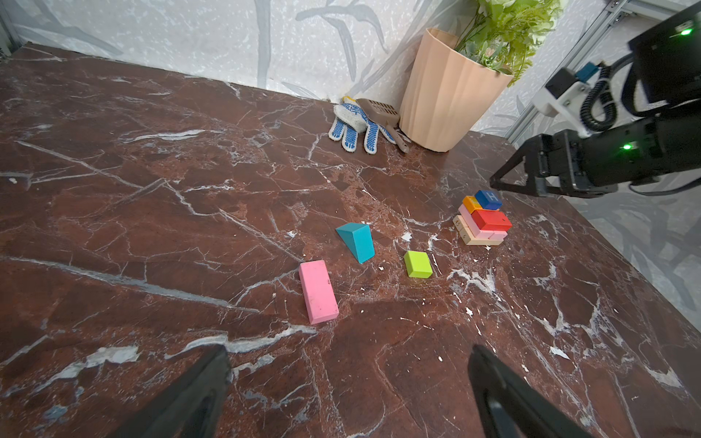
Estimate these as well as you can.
What is the real-world size of the pink block at column 318, row 291 at its longest? Measure in centimeters. Return JSON.
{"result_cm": 6.3}
gripper aperture needed for the pink block at column 318, row 291? Measure in centimeters. Return JSON.
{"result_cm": 3.2}
If you stretched a string from the red block at column 491, row 221 straight to the pink block at column 318, row 291, how long would it be? Measure in centimeters. Return JSON.
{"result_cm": 30.1}
Which is the more faraway one, the red block at column 491, row 221 or the pink block at column 318, row 291? Return JSON.
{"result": "red block"}
The orange block at column 470, row 203 — depth? Measure in centimeters. Return JSON.
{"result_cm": 41.5}
